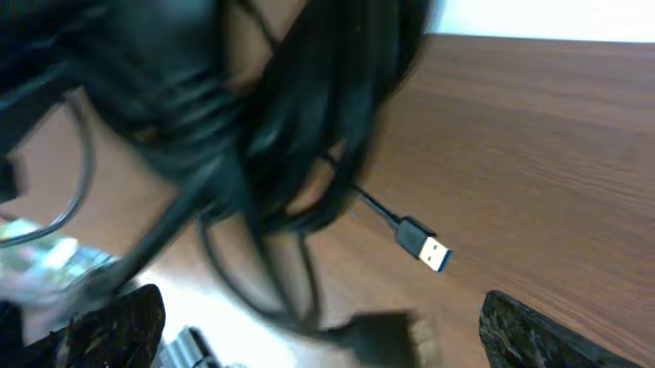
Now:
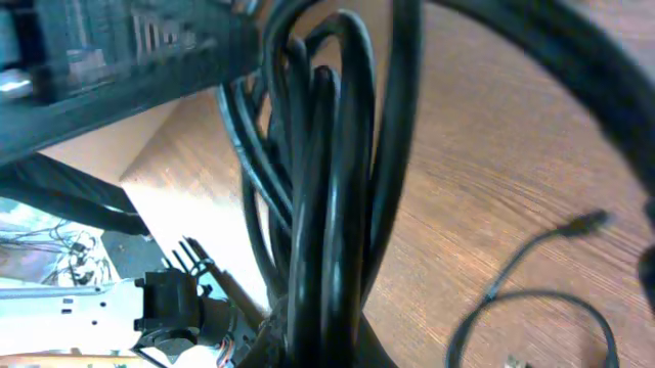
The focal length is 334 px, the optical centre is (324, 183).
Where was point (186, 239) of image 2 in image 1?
[189, 329]
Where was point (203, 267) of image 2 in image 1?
[203, 366]
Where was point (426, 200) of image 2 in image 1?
[445, 303]
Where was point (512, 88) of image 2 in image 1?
[530, 179]
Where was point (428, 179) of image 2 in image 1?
[446, 278]
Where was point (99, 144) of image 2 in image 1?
[109, 220]
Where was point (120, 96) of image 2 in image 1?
moved
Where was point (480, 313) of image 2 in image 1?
out of view
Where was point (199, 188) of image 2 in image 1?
[204, 270]
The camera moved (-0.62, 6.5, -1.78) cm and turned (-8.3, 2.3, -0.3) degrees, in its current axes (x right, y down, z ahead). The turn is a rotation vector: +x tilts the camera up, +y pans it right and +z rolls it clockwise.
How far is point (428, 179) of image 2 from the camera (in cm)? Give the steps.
Same point in image 1: (446, 278)
Lens distortion: small
Without the rotation = (446, 278) rotated by (8.3, -2.3, 0.3) degrees = (427, 227)
Shift in y = 227 − 179 = 48 px
Pixels from centre = 227 − 183 = 44 px
Depth = (focal length × move down − pixels from centre × move ahead) / shift = (334 × 6.5 − 44 × (-1.78)) / 48 = (2171 − (-78.32)) / 48 = 2249.32 / 48 = 46.9 cm
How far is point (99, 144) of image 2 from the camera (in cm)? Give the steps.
Same point in image 1: (109, 220)
Lens distortion: small
Without the rotation = (109, 220) rotated by (8.3, -2.3, 0.3) degrees = (91, 171)
Shift in y = 171 − 144 = 27 px
Pixels from centre = 171 − 183 = -12 px
Depth = (focal length × move down − pixels from centre × move ahead) / shift = (334 × 6.5 − (-12) × (-1.78)) / 27 = (2171 − 21.36) / 27 = 2149.64 / 27 = 79.6 cm
